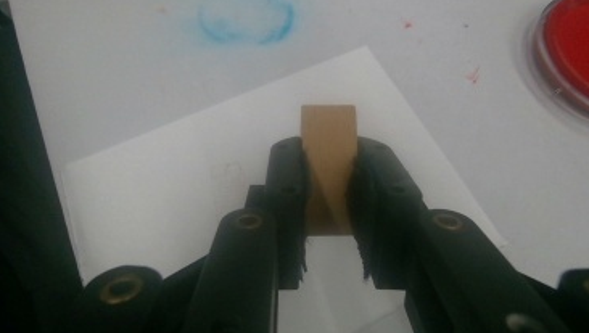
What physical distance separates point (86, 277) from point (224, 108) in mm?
86

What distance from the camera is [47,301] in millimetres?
130

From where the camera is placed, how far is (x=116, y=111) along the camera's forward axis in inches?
6.10

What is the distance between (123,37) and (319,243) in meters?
0.135

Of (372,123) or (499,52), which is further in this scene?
(499,52)

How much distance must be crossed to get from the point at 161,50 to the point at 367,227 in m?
0.136

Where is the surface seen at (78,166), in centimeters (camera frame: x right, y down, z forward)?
(-9.0, 0.0, 14.5)

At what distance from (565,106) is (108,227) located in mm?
218

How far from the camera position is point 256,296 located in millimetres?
56

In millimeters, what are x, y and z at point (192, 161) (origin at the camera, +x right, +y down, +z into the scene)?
(-43, -2, 149)

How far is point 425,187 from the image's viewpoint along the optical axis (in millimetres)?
151

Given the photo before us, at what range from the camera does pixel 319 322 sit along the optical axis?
129mm

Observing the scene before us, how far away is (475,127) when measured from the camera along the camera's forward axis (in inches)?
6.44

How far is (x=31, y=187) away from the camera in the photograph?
0.471 ft

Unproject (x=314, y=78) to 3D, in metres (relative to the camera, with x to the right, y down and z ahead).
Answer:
(0.010, -0.043, 0.167)

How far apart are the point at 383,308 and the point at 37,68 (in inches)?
7.24

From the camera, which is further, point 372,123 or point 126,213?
point 372,123

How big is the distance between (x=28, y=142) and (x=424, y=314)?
0.169 metres

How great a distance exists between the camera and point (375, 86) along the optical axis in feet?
0.551

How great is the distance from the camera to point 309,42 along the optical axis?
0.174 metres

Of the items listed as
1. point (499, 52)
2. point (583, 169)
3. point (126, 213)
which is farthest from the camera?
point (499, 52)

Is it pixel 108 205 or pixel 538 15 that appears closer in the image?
pixel 108 205

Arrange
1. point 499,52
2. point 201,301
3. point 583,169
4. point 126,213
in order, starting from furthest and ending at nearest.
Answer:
1. point 499,52
2. point 583,169
3. point 126,213
4. point 201,301
